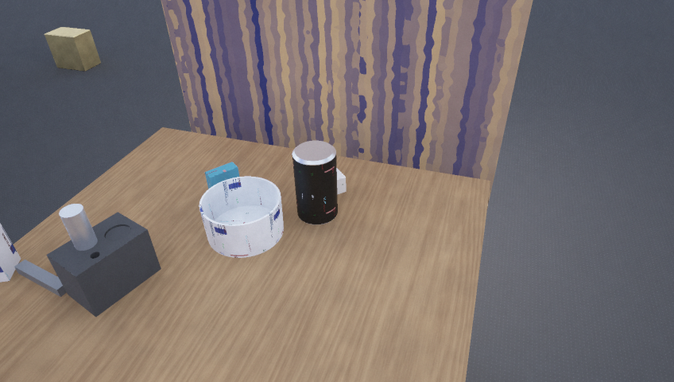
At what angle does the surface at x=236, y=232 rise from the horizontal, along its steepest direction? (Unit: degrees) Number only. 89
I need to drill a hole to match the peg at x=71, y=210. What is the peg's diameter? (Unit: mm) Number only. 27
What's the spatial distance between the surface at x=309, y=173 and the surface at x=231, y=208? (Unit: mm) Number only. 170
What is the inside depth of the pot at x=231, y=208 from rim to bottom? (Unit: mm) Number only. 56
